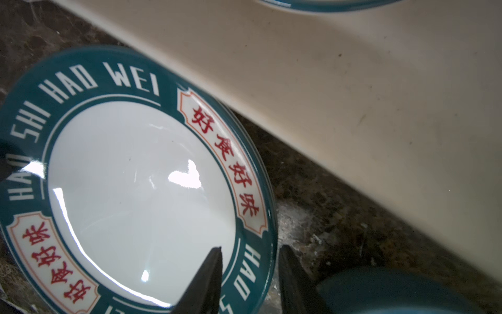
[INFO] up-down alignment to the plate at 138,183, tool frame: Up by 0.015 metres.
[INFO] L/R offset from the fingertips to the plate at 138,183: Left by 0.078 metres.
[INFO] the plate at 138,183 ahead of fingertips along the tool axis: 0.042 metres.
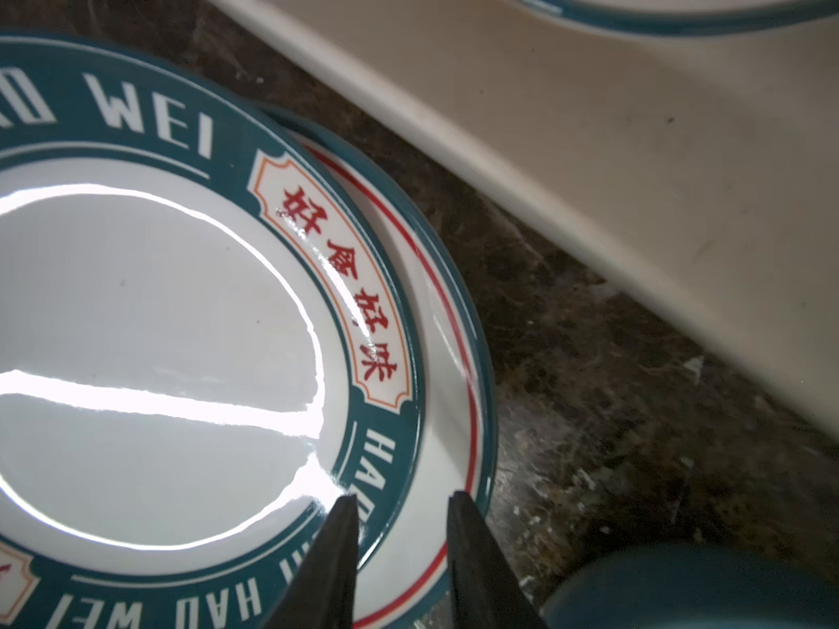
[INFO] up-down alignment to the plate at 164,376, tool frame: Up by 0.010 metres.
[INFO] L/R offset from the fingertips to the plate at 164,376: Left by 0.086 metres.
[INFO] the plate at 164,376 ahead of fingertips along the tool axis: 0.044 metres.
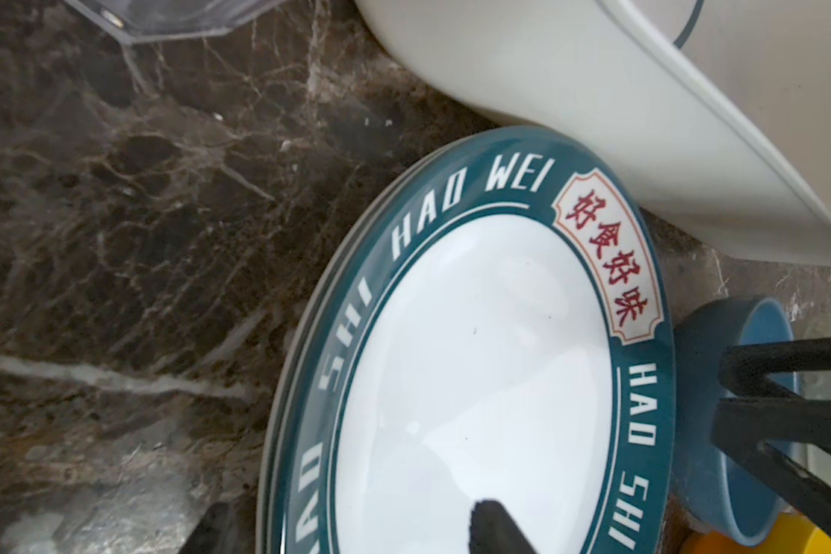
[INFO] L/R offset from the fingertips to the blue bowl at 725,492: Right by 0.171 metres.
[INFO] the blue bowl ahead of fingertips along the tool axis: 0.094 metres.
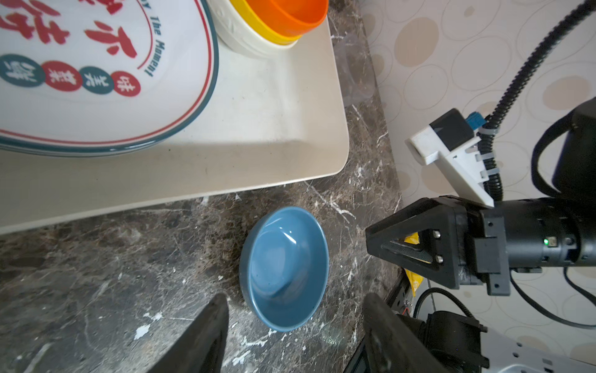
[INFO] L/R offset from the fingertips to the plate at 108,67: Left by 0.134 metres.
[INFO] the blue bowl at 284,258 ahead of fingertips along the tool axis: 0.134 metres.
